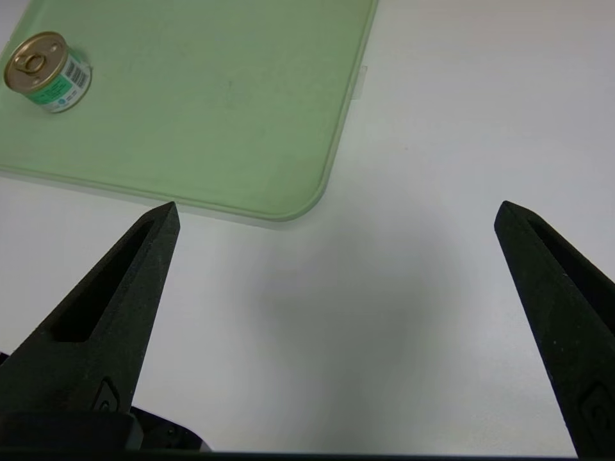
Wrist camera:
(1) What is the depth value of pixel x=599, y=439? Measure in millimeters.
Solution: 73 mm, roughly.
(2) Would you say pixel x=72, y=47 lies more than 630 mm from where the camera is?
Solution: No
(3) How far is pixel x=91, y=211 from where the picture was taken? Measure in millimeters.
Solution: The camera is 341 mm from pixel x=91, y=211.
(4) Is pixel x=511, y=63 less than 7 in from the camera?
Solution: No
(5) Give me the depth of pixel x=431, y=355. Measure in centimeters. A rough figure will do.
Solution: 24 cm from the camera.
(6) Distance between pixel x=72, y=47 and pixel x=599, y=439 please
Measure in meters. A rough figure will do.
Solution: Around 0.50 m, point to point.
